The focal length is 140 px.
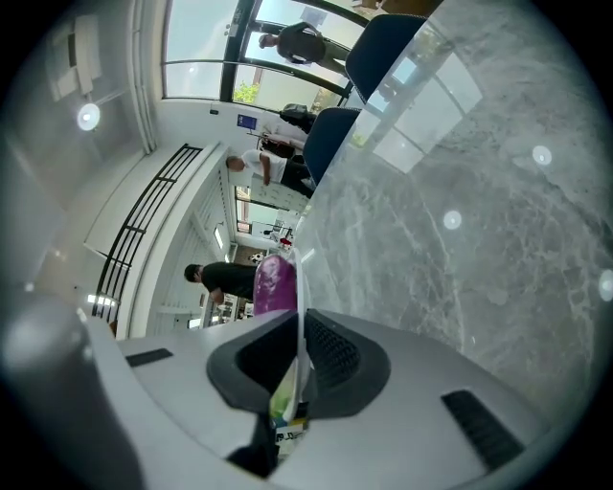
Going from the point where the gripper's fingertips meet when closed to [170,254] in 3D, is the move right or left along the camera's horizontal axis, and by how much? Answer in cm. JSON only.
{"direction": "left", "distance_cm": 219.9}

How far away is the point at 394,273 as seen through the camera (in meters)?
0.188

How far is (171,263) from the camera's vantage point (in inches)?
91.00

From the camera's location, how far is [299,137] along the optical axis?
2.817 m

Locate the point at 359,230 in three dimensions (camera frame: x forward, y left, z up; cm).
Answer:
(29.0, -11.5, 2.2)

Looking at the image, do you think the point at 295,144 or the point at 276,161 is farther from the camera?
the point at 295,144

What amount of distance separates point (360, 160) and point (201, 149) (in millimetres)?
4560

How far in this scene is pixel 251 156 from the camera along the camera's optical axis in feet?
5.155

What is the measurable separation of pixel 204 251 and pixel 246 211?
227.0 centimetres

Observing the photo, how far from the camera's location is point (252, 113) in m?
2.449

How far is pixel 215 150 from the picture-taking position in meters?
2.908

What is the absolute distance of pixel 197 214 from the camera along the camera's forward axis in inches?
106.17

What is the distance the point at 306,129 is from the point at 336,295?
3114mm

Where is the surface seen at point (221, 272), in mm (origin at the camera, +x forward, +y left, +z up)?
(1166, 737, -283)

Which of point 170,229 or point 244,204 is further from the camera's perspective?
point 244,204

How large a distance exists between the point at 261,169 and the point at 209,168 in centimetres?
193.1

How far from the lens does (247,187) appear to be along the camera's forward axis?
4355 mm

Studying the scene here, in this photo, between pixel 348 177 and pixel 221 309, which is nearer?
pixel 348 177

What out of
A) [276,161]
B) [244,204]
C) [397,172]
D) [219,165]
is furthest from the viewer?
[244,204]

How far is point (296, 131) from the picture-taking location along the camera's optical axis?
2707mm

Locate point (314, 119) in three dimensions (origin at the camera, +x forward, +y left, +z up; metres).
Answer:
(2.239, -0.186, 2.279)

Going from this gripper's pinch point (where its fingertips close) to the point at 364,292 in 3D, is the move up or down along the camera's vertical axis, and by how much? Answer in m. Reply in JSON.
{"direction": "down", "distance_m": 0.038}

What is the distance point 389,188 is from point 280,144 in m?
3.219

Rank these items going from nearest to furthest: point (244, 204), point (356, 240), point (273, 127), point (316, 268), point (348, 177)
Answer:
point (356, 240)
point (348, 177)
point (316, 268)
point (273, 127)
point (244, 204)

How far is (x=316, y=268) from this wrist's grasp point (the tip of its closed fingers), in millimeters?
354

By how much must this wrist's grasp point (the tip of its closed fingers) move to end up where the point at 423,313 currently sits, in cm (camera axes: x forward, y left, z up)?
(2.3, -14.5, -3.2)

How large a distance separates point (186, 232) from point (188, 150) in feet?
7.394
